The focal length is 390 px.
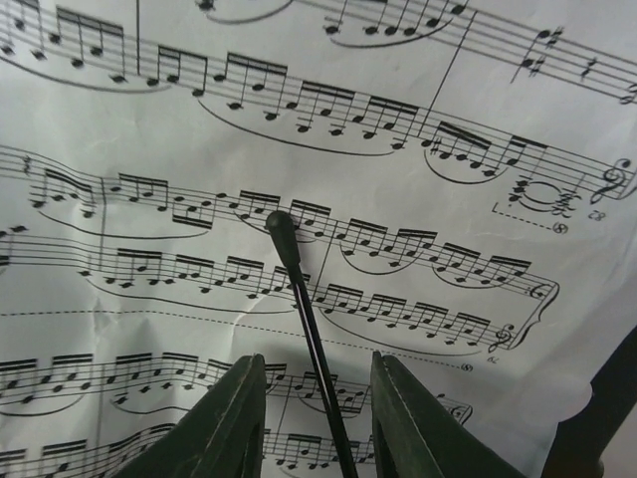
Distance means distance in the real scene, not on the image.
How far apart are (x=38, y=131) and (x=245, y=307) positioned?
0.056m

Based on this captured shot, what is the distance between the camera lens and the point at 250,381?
7.7 centimetres

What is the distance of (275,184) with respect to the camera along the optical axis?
8.3 cm

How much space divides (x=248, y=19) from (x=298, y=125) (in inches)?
0.80

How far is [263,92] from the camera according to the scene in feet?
0.234

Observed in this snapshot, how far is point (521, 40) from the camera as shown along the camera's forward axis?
68 millimetres

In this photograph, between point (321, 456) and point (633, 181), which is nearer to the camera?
point (633, 181)

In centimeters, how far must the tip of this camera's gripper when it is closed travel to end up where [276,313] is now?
1.8

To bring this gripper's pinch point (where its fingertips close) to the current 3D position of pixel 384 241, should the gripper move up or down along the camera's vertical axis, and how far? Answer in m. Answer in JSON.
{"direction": "up", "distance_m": 0.033}

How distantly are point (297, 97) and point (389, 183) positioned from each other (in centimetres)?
2.6

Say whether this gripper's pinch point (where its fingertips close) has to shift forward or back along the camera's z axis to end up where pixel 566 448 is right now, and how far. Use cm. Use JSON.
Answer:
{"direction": "forward", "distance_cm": 2.9}

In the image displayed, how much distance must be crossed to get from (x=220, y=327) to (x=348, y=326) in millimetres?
32

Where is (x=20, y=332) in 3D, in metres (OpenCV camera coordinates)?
(-0.060, 0.020, 0.079)

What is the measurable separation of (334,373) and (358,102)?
6.8 cm

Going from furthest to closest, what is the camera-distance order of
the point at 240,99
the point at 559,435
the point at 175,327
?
the point at 559,435 > the point at 175,327 > the point at 240,99

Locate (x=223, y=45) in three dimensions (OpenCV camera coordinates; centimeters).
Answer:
(-1.6, -3.2, 6.6)

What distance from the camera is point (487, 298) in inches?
3.75

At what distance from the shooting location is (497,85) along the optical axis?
72 millimetres

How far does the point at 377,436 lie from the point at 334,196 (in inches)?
2.16

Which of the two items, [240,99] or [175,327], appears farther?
[175,327]

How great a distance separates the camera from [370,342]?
0.101 meters

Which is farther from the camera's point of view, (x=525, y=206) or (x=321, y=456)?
(x=321, y=456)

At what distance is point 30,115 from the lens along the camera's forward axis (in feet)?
0.232

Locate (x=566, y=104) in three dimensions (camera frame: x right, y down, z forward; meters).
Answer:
(0.047, -0.025, 0.073)

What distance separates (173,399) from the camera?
0.098 metres

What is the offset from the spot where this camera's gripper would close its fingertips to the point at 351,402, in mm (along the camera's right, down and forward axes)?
(9, 12, 11)

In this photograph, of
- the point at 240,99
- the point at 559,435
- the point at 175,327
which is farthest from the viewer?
the point at 559,435
